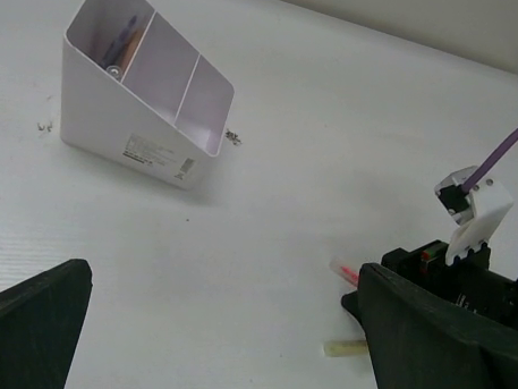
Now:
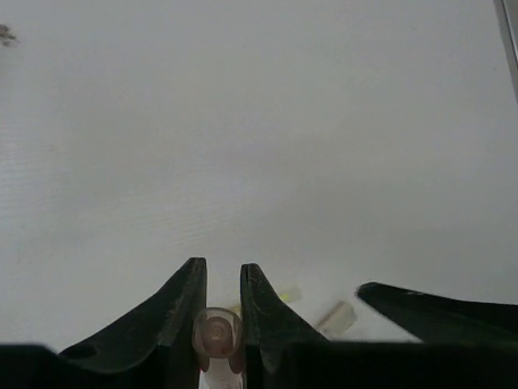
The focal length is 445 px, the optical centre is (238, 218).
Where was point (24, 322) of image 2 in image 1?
[230, 314]
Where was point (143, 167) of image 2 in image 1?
[310, 229]
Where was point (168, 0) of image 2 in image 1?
[327, 132]
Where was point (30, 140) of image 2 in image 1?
[244, 199]
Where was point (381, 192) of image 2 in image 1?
hidden
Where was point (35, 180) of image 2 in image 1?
[245, 224]
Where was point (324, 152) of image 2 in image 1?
hidden
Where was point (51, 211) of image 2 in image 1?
[253, 245]
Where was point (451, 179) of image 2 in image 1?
out of view
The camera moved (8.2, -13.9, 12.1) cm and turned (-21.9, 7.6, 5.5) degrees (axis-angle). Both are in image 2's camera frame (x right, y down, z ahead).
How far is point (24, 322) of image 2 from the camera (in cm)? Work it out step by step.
Same point in image 1: (230, 314)
Lens distortion: small
Without the rotation = (230, 314) rotated by (21.9, -7.6, -5.5) degrees = (171, 145)
Parallax in y = 145 - 322 = -177 px
Pixels from centre = 145 - 218 = -73 px
Depth = (focal length · move down - pixels from centre · move ahead) / parallax = (445 · (-13.9) - (-73) · 12.1) / (-177) = (-6185.5 - (-883.3)) / (-177) = -5302.2 / (-177) = 30.0 cm
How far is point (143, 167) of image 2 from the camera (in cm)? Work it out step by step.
Same point in image 1: (310, 229)
Lens distortion: small
Without the rotation = (310, 229) rotated by (21.9, -7.6, -5.5) degrees = (245, 48)
Parallax in y = 48 - 167 = -119 px
Pixels from centre = 48 - 218 = -170 px
Depth = (focal length · move down - pixels from centre · move ahead) / parallax = (445 · (-13.9) - (-170) · 12.1) / (-119) = (-6185.5 - (-2057)) / (-119) = -4128.5 / (-119) = 34.7 cm
